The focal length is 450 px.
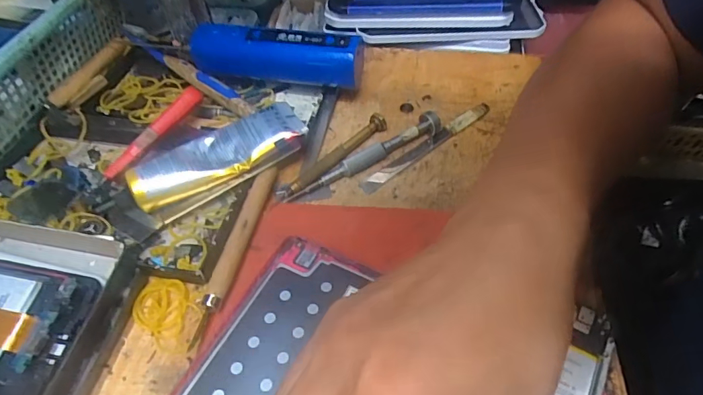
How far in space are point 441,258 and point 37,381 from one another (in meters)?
0.188

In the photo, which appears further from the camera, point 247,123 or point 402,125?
point 402,125

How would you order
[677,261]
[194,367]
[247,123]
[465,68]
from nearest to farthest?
[194,367], [247,123], [465,68], [677,261]

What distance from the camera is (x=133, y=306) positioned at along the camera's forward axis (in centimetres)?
25.3

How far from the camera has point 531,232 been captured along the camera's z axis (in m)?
0.178

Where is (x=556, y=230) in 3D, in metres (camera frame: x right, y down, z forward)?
(0.083, 0.013, 0.182)

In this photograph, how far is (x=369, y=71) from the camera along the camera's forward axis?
38.6 cm

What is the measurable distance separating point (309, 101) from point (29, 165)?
0.205m

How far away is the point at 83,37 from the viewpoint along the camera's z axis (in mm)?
361

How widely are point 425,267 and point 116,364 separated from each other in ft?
0.573

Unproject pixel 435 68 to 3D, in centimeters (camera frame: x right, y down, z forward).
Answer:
(7.2, -11.1, 38.7)

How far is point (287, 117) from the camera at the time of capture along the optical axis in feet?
0.994

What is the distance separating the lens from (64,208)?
0.282 metres

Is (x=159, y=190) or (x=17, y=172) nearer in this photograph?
(x=159, y=190)

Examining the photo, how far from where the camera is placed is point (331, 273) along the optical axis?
0.263 m

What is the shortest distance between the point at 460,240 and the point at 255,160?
0.156 metres

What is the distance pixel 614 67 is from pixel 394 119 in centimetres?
15.0

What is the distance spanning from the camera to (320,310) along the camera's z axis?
0.248 meters

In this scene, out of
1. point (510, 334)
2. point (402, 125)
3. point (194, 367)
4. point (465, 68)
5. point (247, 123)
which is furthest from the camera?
point (465, 68)

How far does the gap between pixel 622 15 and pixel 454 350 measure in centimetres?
25.6

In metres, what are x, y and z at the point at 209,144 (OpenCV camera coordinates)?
(-0.095, -0.035, 0.302)

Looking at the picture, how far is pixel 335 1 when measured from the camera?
40.4 cm

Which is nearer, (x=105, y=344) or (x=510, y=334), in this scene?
(x=510, y=334)
